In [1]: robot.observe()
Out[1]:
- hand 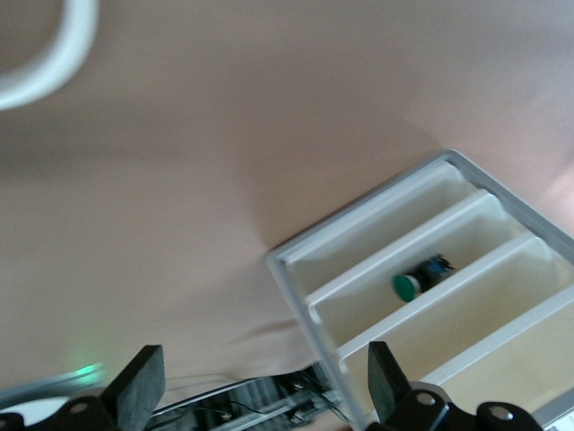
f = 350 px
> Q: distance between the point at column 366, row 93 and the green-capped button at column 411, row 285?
9.7 inches
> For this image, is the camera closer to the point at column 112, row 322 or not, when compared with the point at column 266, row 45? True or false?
False
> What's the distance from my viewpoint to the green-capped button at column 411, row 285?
17.5 inches
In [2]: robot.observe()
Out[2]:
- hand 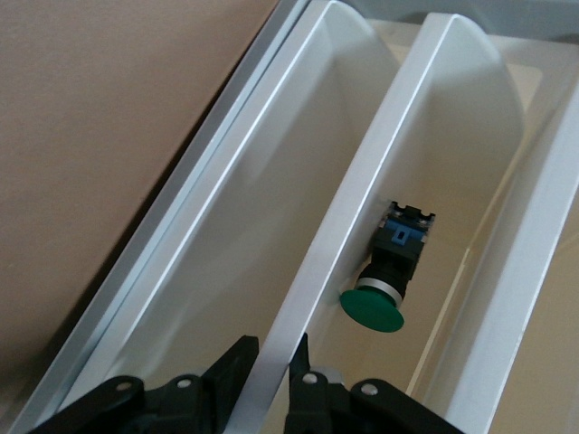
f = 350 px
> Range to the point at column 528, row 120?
7.6 inches
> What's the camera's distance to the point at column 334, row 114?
9.6 inches
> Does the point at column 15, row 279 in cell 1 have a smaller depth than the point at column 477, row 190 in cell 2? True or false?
False
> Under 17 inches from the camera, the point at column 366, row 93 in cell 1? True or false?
True
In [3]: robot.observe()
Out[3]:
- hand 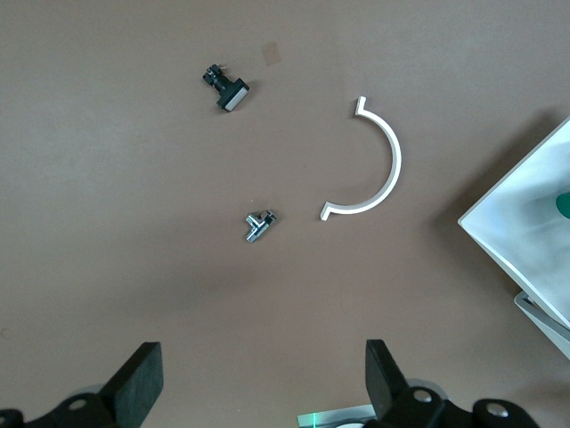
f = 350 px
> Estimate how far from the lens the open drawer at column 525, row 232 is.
19.4 inches
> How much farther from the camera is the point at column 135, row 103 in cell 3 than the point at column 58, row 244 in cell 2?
15.4 inches
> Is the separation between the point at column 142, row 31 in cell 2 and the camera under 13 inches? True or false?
True
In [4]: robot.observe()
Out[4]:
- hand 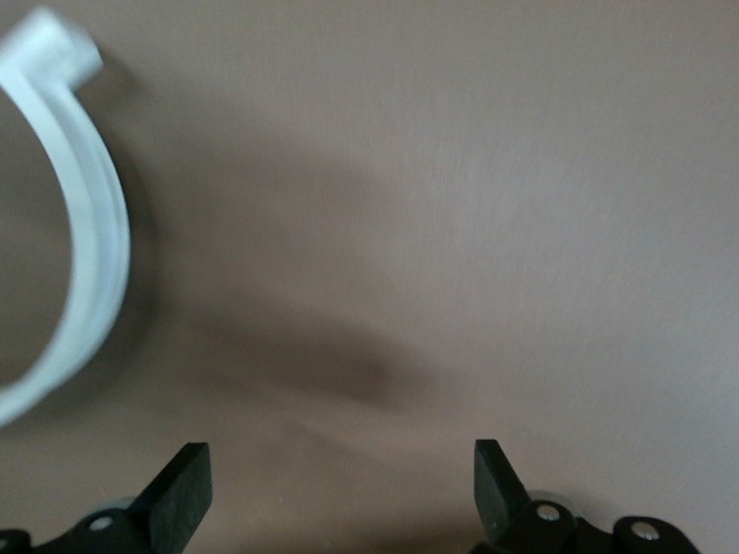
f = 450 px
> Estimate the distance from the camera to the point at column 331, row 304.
7.2 inches
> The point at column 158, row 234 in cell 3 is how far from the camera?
22.7 inches
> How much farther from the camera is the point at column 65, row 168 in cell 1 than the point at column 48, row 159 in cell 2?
5.7 inches
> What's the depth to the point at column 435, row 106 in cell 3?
20.4 inches
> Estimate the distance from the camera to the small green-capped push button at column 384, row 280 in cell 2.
7.6 inches
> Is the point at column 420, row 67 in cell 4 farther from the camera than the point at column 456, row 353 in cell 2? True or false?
True
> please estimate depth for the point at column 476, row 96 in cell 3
20.2 inches
